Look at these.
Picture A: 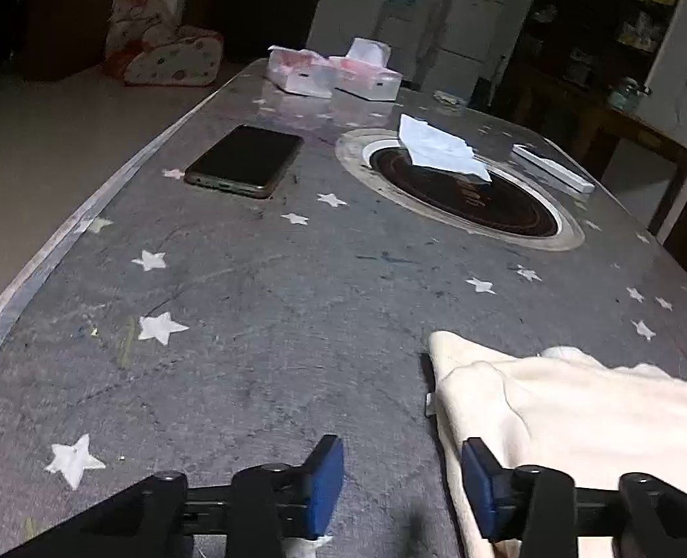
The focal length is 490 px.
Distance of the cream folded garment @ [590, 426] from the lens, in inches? Looks like 9.1 inches.
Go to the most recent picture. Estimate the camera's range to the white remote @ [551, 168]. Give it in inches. 30.2 inches.
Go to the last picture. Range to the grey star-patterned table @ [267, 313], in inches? About 11.0 inches.
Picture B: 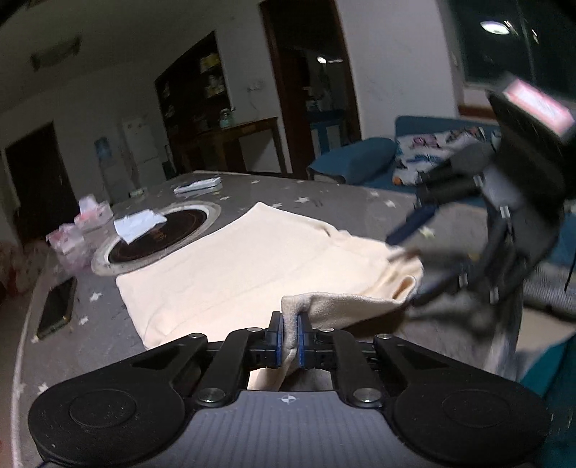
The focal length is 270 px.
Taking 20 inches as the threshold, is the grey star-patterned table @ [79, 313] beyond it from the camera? nope
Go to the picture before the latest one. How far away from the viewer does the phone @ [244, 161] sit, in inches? Somewhere near 17.4 inches.
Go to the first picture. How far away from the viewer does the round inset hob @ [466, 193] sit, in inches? Its depth is about 22.2 inches.
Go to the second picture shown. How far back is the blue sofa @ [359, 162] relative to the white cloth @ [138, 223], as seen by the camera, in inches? Roughly 30.4 inches farther from the camera.
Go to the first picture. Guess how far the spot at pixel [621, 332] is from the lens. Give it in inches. Estimated at 14.5 inches.
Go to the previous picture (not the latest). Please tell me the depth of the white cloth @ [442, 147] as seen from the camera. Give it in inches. Around 26.5 inches.
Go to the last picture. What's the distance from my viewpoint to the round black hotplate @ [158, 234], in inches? It's roughly 20.6 inches from the lens.
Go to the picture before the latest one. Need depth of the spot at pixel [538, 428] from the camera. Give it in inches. Somewhere near 8.4 inches.
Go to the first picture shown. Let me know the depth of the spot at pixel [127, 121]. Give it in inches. It's 97.1 inches away.
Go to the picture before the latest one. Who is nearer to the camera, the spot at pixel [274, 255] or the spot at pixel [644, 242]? The spot at pixel [274, 255] sits closer.
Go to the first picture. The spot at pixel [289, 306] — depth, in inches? The spot at pixel [289, 306] sits about 11.3 inches away.
